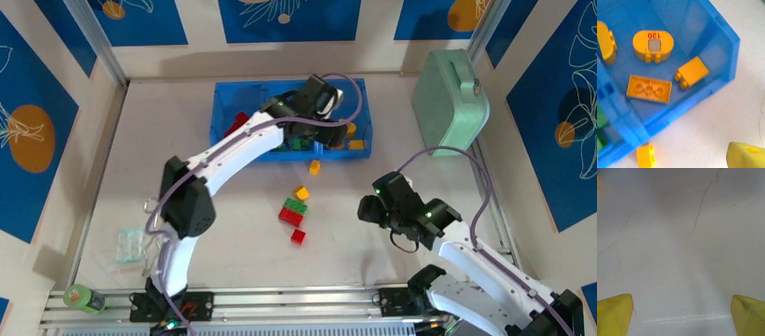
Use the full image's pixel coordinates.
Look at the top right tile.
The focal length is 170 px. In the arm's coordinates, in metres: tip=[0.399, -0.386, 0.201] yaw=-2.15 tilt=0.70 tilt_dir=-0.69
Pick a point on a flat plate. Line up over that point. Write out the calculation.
Flat plate: pixel (649, 88)
Going straight down, the gripper lands at: (651, 139)
Offset right in the picture ≈ -0.004 m
Offset up in the picture ≈ 0.074 m
Picture right, in the arm's axes = (cos(yaw), sin(yaw)) = (cos(-2.15), sin(-2.15)) = (-0.547, -0.837)
Picture up, in the arm's axes = (-sin(yaw), cos(yaw)) = (0.837, -0.547)
Move = offset right · picture right + offset up · picture up = -0.004 · (-0.547, -0.837) + 0.074 · (0.837, -0.547) = (0.064, -0.037) m
New position = tip + move = (0.399, -0.386) + (0.064, -0.037) = (0.463, -0.423) m
Length of the move = √(0.064² + (-0.037)²) = 0.074 m
Lined up to begin with (within 0.02 m)? 0.074 ≥ 0.02, so no
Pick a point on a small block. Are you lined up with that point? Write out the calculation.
Small block: pixel (692, 71)
Going straight down, the gripper lands at: (651, 139)
Offset right in the picture ≈ 0.059 m
Offset up in the picture ≈ 0.097 m
Picture right, in the arm's axes = (cos(yaw), sin(yaw)) = (cos(-2.15), sin(-2.15)) = (-0.547, -0.837)
Picture up, in the arm's axes = (-sin(yaw), cos(yaw)) = (0.837, -0.547)
Move = offset right · picture right + offset up · picture up = 0.059 · (-0.547, -0.837) + 0.097 · (0.837, -0.547) = (0.049, -0.102) m
New position = tip + move = (0.399, -0.386) + (0.049, -0.102) = (0.448, -0.488) m
Length of the move = √(0.049² + (-0.102)²) = 0.113 m
Lined up (within 0.02 m)? 0.113 ≥ 0.02, so no
